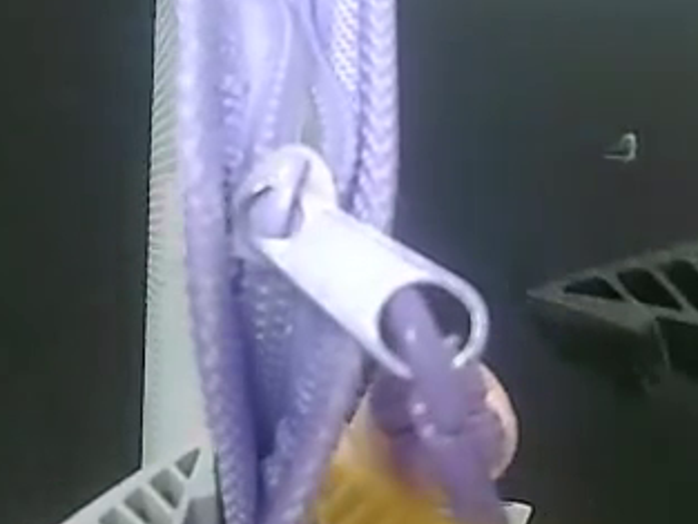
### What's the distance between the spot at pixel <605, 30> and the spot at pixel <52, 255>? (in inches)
Roughly 12.4 inches.

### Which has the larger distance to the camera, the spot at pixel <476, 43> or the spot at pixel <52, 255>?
It's the spot at pixel <476, 43>.

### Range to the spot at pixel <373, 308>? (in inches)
That's 3.8 inches.

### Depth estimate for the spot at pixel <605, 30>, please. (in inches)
Roughly 20.6 inches.

